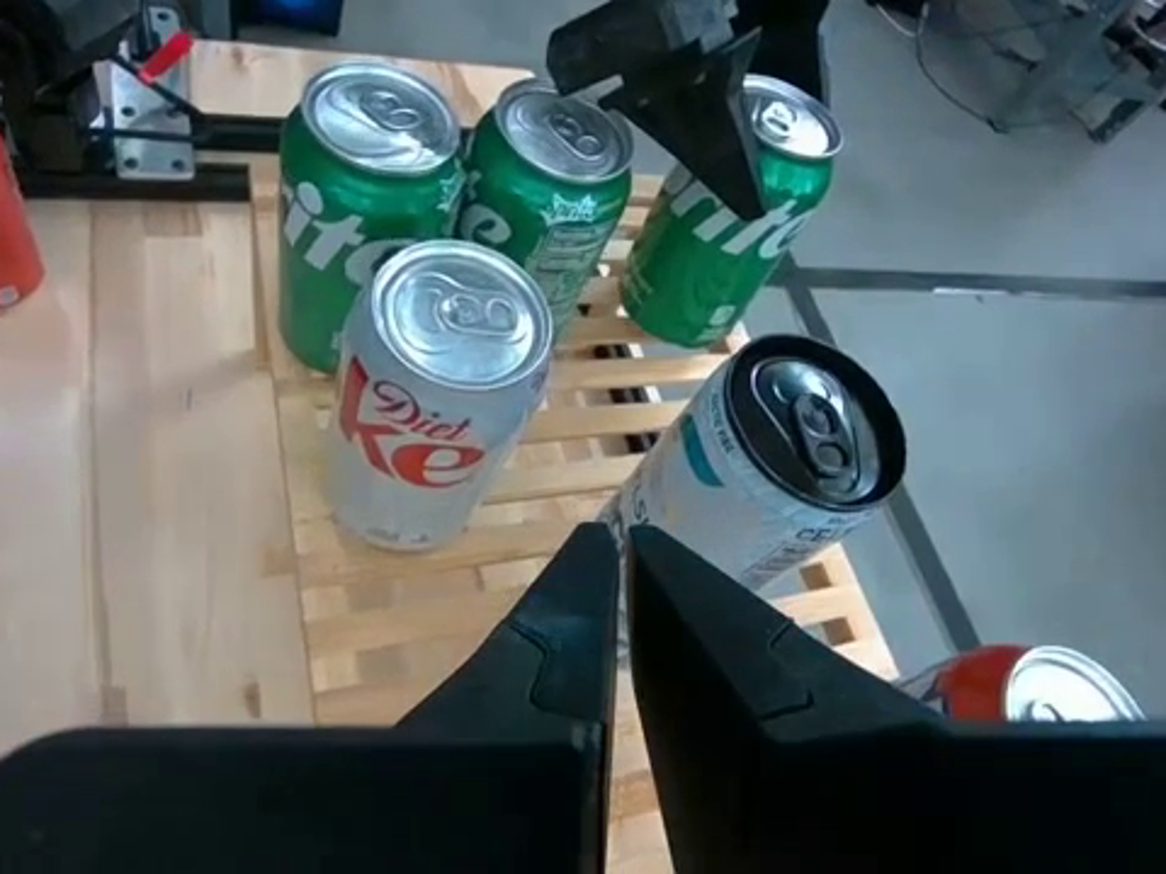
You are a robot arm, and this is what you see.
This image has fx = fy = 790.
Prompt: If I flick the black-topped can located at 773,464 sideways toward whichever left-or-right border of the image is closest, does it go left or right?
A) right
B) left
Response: A

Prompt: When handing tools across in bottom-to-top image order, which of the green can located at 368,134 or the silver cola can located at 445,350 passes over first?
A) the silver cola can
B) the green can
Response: A

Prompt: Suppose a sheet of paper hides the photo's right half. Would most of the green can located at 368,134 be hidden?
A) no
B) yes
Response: A

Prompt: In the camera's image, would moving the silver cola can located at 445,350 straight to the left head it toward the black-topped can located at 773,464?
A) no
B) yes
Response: A

